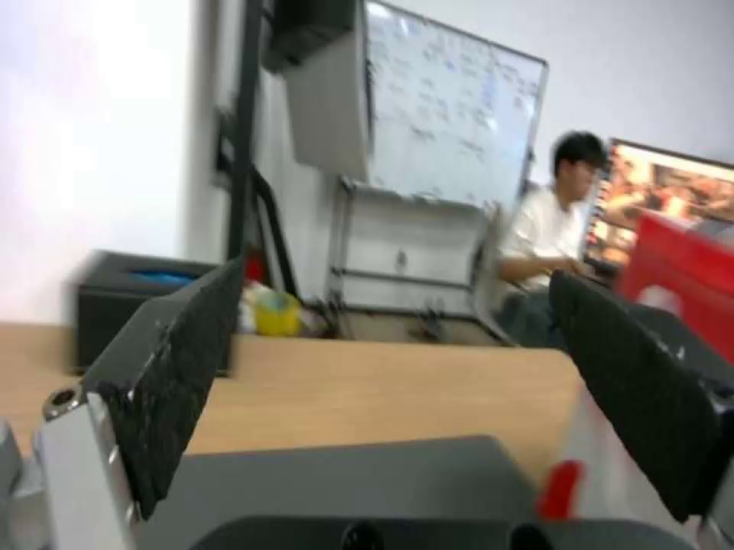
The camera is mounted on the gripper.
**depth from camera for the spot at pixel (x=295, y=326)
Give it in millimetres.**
about 1017 millimetres

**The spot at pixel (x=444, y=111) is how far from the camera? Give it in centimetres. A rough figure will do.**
about 292 centimetres

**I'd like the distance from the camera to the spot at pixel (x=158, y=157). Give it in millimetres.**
about 556 millimetres

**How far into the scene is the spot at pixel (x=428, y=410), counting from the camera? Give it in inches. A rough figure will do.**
about 23 inches

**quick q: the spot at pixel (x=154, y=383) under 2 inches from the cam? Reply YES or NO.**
NO

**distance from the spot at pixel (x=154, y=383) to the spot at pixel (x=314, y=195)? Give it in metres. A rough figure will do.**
about 2.82 metres

